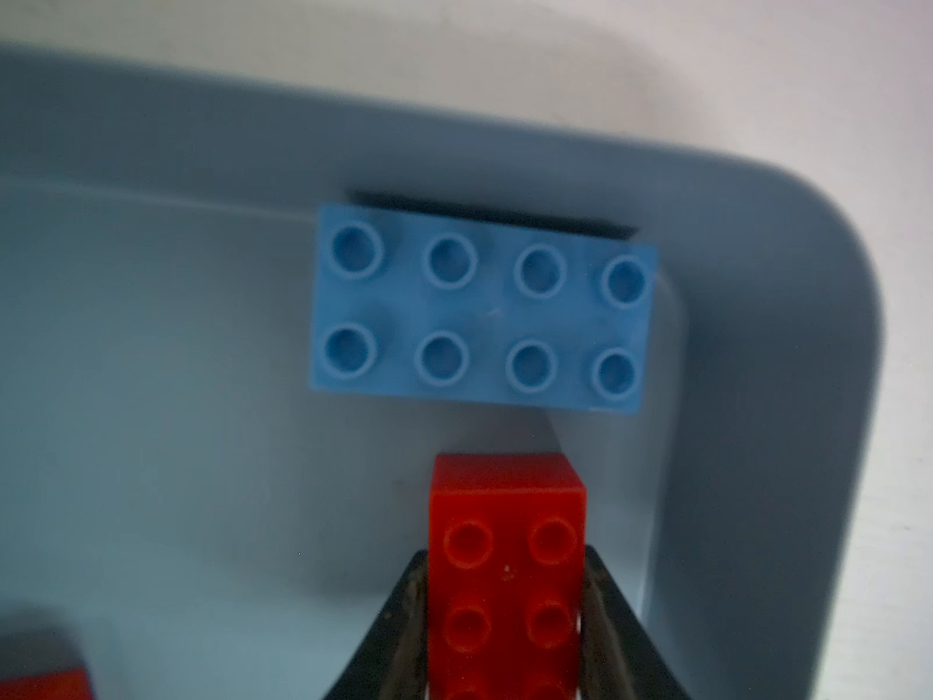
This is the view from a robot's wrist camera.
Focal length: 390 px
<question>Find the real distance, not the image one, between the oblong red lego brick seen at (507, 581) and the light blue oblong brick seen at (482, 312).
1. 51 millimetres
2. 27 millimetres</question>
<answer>1</answer>
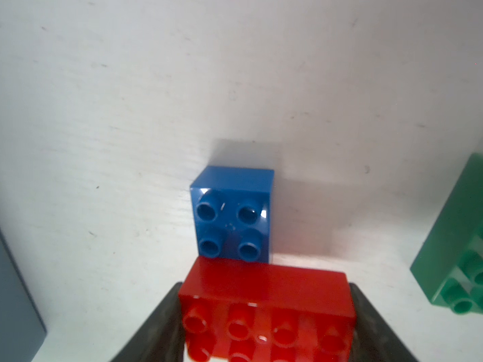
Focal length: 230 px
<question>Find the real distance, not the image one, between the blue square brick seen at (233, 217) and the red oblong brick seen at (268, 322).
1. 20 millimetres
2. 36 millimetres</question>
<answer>2</answer>
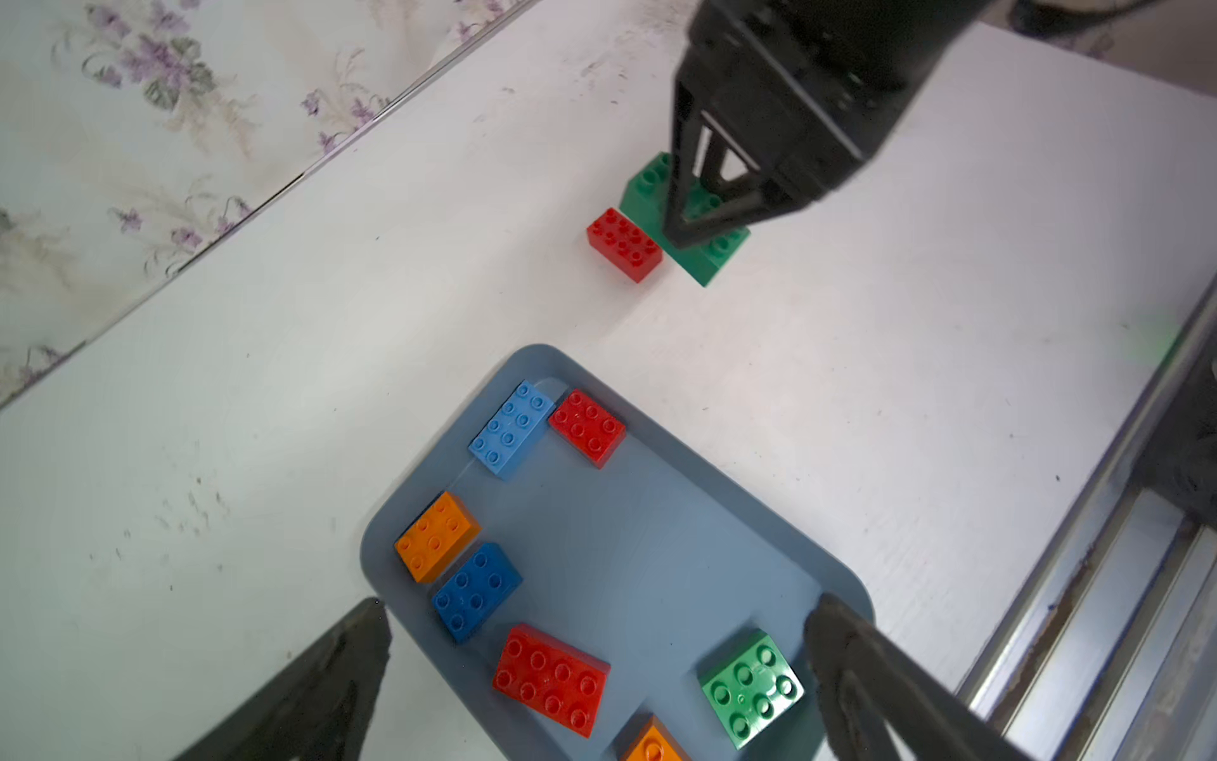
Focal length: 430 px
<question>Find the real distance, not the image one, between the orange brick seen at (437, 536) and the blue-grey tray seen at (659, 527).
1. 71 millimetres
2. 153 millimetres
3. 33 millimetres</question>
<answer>2</answer>
